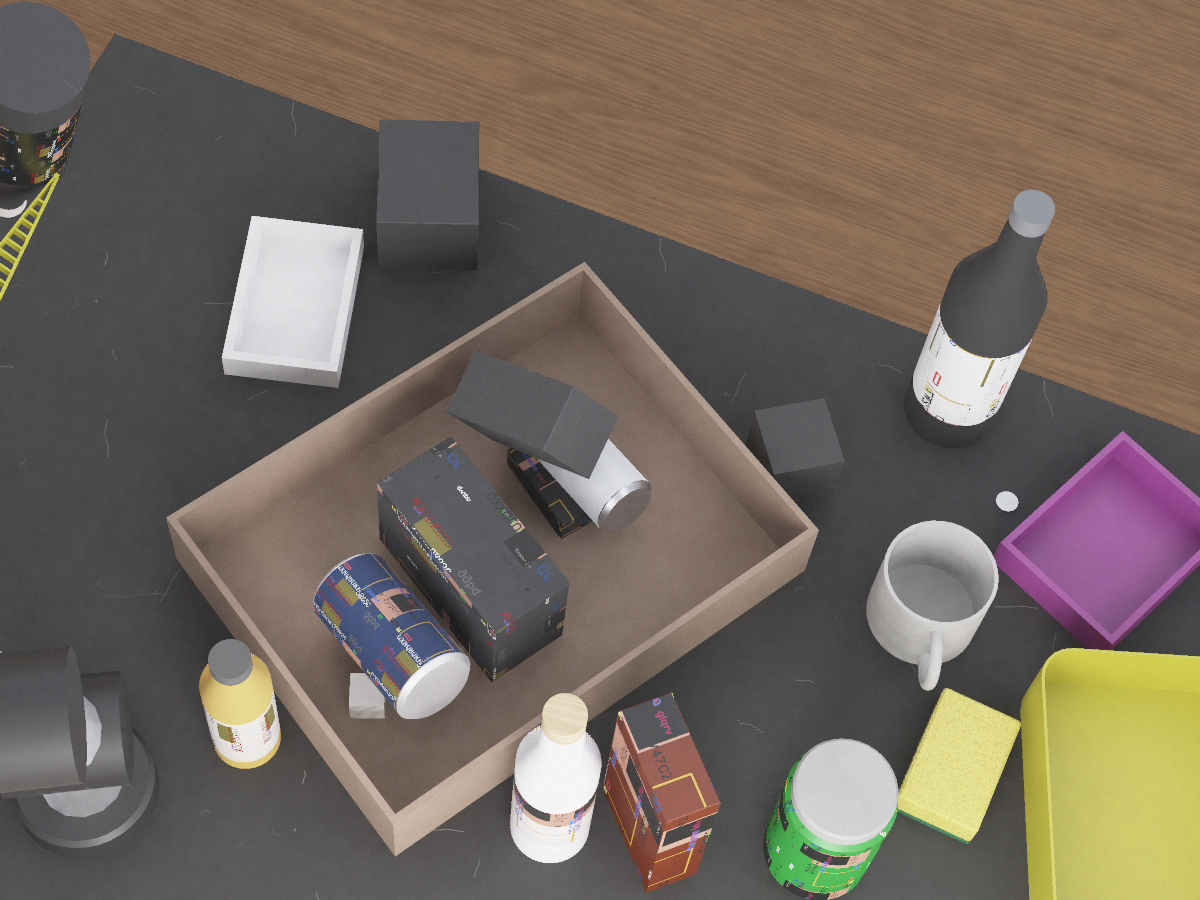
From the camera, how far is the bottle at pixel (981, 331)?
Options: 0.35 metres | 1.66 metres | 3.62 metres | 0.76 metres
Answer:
1.66 metres
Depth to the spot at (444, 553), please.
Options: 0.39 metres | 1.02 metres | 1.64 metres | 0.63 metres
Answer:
1.64 metres
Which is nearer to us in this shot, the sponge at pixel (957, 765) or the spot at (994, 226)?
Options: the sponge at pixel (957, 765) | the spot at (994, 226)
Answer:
the sponge at pixel (957, 765)
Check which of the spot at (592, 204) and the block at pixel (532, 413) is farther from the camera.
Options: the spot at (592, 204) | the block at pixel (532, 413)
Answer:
the spot at (592, 204)
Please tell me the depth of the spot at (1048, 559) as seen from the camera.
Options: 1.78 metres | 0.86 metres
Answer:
1.78 metres
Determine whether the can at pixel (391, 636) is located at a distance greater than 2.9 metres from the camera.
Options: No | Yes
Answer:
No
